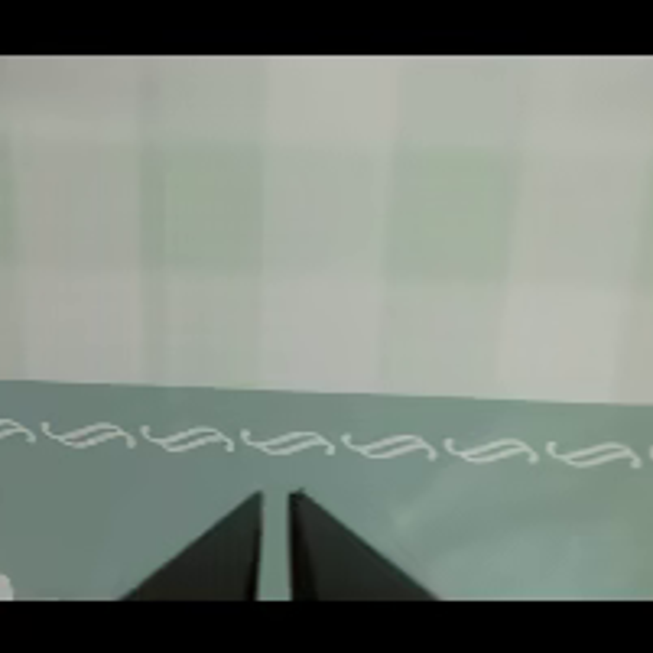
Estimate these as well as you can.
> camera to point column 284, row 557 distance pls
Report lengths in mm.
287 millimeters
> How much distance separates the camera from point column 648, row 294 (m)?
0.266 meters
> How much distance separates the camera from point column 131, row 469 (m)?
0.274 meters
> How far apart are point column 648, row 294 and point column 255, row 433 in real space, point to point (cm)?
14.6 centimeters
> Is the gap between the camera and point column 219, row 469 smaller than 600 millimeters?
Yes
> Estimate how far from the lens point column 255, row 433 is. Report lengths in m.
0.273 meters
